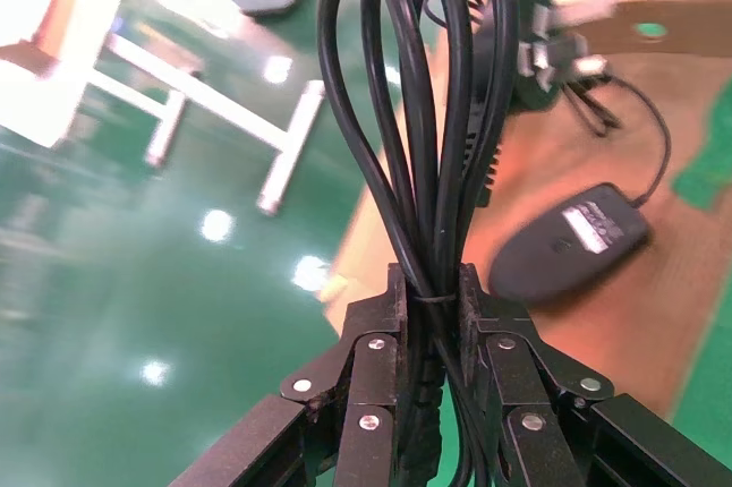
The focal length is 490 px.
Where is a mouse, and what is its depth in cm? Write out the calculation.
Position in the image: (567, 249)
Edge pixels: (542, 215), (589, 286)
Span in the image = √((589 - 542)² + (286 - 215)²) = 85 px
Real span ≈ 5.7 cm
Depth = focal length × real span / span in the image = 490 × 5.7 / 85 = 32.9 cm
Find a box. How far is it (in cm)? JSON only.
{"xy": [633, 325], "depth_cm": 29.7}
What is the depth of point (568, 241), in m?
0.323
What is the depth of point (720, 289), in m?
0.277
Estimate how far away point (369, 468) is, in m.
0.084
